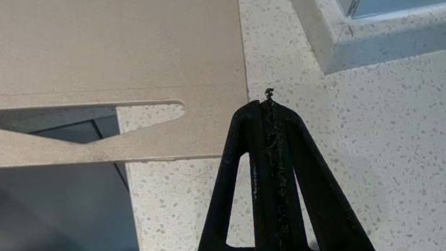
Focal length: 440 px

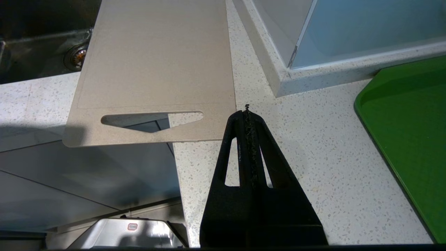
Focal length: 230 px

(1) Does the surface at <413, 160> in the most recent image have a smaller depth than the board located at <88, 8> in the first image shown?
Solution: Yep.
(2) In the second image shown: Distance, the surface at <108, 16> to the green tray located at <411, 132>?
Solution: 573 millimetres.
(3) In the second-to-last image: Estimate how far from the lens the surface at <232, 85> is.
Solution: 355 millimetres.
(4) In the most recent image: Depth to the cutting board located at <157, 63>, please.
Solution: 390 millimetres.
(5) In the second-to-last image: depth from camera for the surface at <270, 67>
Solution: 367 millimetres.
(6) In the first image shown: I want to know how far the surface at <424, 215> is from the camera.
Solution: 308 millimetres.
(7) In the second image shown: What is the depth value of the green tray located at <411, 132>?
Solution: 340 millimetres.
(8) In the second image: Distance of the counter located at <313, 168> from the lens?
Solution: 311 millimetres.
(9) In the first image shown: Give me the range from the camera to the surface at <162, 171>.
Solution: 324 millimetres.
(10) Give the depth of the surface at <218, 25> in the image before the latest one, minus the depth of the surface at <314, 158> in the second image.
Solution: 66 millimetres.
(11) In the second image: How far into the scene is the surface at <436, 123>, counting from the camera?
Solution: 347 millimetres.
